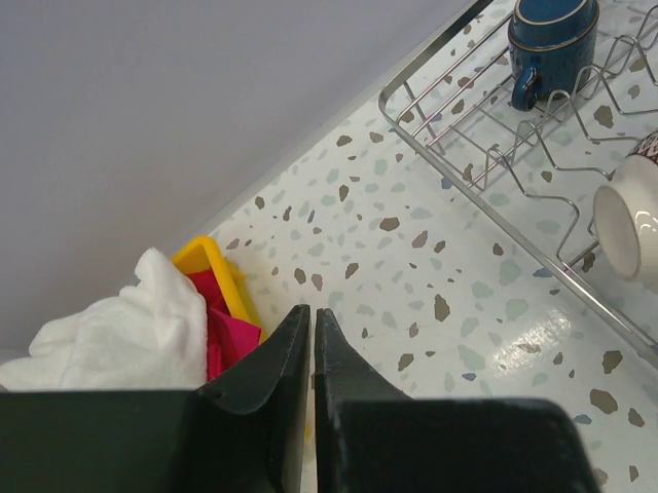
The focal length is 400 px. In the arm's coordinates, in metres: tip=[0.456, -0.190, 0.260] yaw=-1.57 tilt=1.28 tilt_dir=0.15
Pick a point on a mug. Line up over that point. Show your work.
Mug: at (551, 35)
Where the gripper would land: (445, 373)
Error right in the picture ~ 0.126 m
Error up in the picture ~ 0.231 m
Picture right, in the arm's axes = (cos(yaw), sin(yaw)) = (cos(-1.57), sin(-1.57)) = (0.001, -1.000)
Picture up, in the arm's axes = (-sin(yaw), cos(yaw)) = (1.000, 0.001)
Move = error right * picture right + error up * picture up = 0.126 * (0.001, -1.000) + 0.231 * (1.000, 0.001) = (0.231, -0.126) m
Goal = tip + move = (0.456, -0.190) + (0.231, -0.126) = (0.687, -0.316) m
Distance to move = sqrt(0.231**2 + (-0.126)**2) = 0.263 m
Lined up before the move (within 0.02 m)? 0.263 >= 0.02, so no
